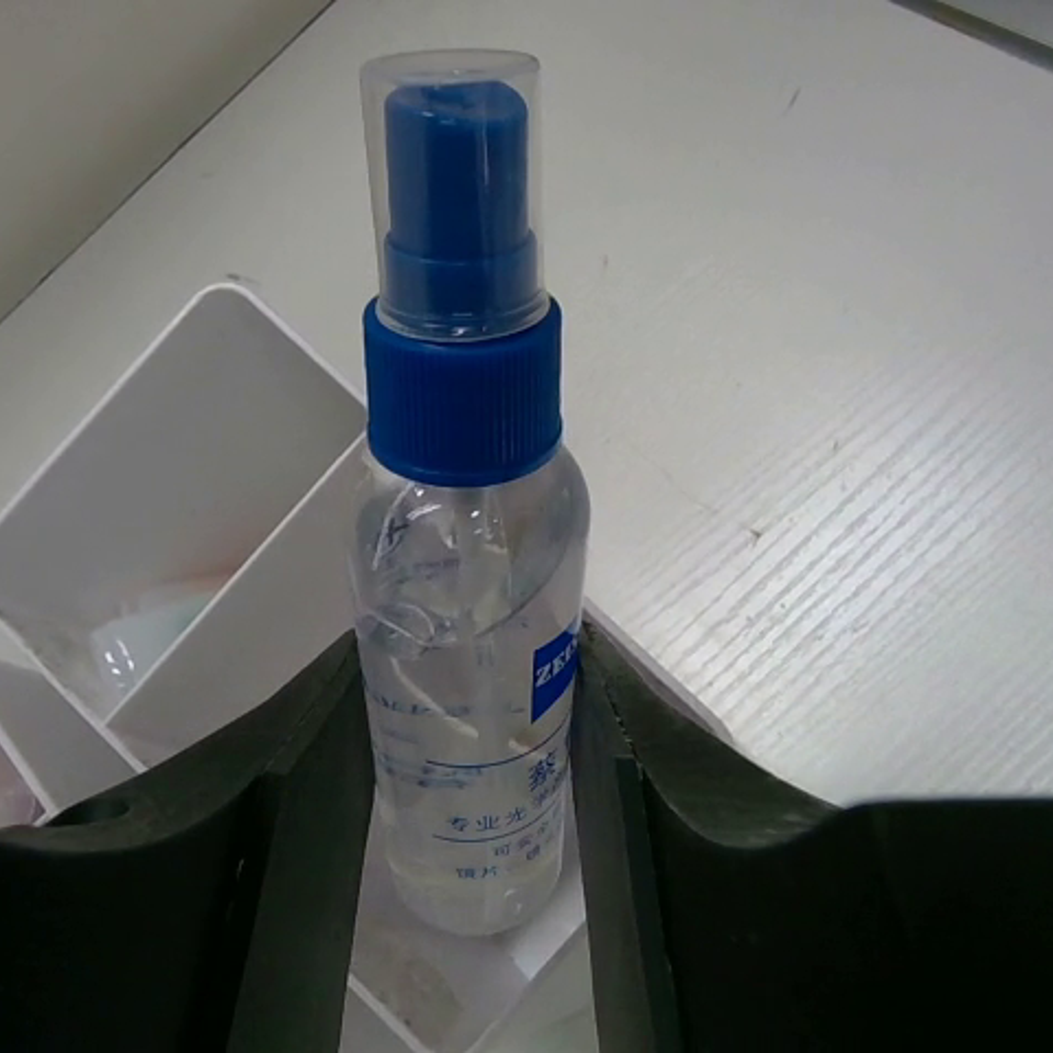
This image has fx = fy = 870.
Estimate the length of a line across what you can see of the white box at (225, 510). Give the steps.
True size ~ 9.4 cm
Edges: (58, 684), (344, 387)
Size in pixels = sqrt((344 - 58)**2 + (684 - 387)**2) = 412 px
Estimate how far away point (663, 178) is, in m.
0.333
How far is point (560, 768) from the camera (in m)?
0.135
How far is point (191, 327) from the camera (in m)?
0.201
